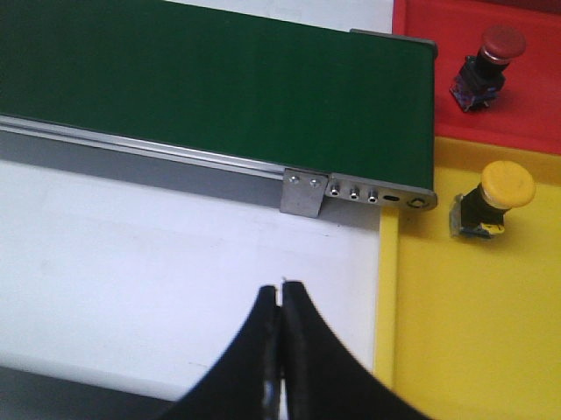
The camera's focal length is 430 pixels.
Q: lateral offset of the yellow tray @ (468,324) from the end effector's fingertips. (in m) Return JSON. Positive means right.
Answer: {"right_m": 0.143}
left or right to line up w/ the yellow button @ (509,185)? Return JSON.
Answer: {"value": "right"}
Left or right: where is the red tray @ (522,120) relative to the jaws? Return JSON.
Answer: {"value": "right"}
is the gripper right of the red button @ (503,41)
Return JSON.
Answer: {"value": false}
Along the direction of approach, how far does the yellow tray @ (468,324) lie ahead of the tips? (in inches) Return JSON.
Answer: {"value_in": 7.3}
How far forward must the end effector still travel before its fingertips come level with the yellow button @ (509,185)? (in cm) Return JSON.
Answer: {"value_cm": 19.9}
